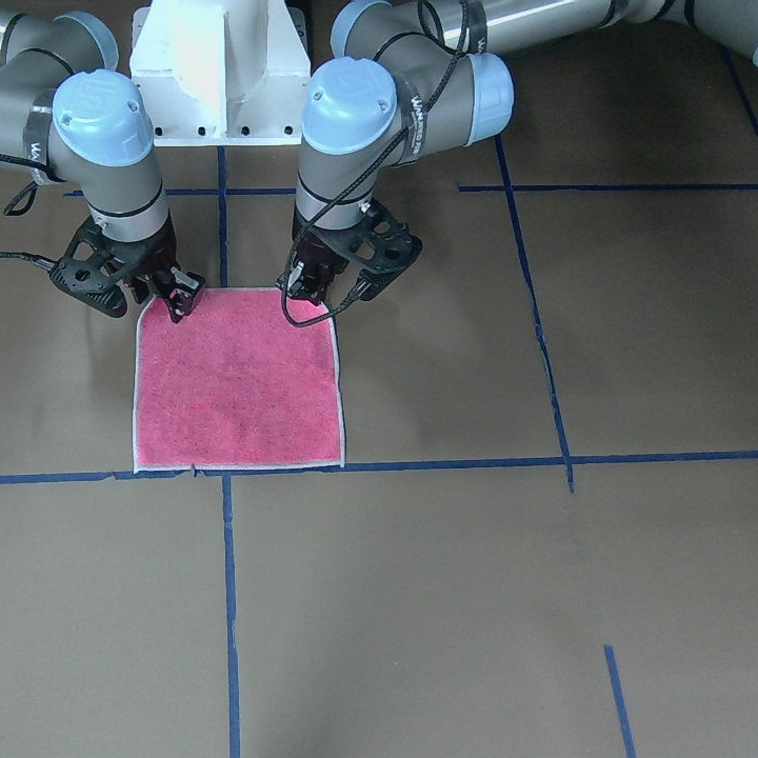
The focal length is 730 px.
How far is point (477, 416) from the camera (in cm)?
87.8
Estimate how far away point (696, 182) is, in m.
1.04
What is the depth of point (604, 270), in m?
0.97
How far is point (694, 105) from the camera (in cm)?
110.4
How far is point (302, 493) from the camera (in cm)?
82.6
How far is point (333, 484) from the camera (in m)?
0.83
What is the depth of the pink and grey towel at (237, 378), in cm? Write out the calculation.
Edge pixels: (134, 383), (340, 373)
Real size ≈ 24.8 cm
Size in the image = sqrt((340 - 134)^2 + (383 - 373)^2) = 206 px
Depth = focal length * real size / size in the image = 730 * 24.8 / 206 = 87.9 cm
